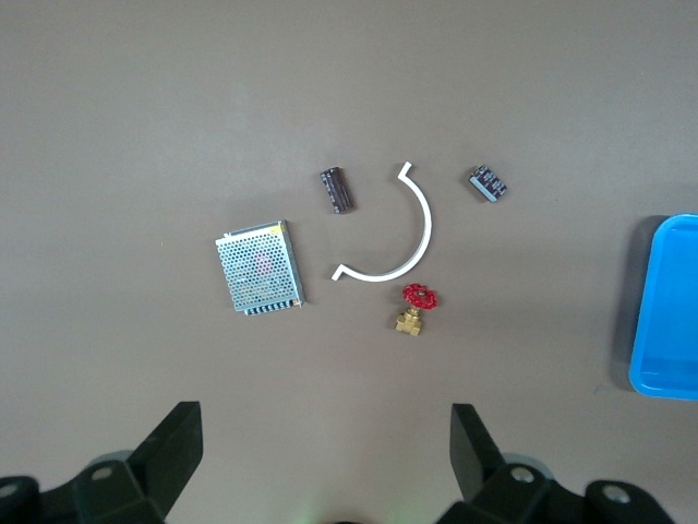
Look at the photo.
Seen from the camera, of the surface at (387, 116) and the surface at (215, 391) the further one is the surface at (215, 391).
The surface at (387, 116) lies at a distance from the surface at (681, 466) of about 70.1 cm.
Taking depth into account, the surface at (215, 391) and the surface at (285, 191) are 34.4 cm apart.
The actual distance between the surface at (495, 116) and the surface at (320, 177) is close to 26.1 cm.
In camera coordinates, the surface at (320, 177) has a depth of 61.8 cm.
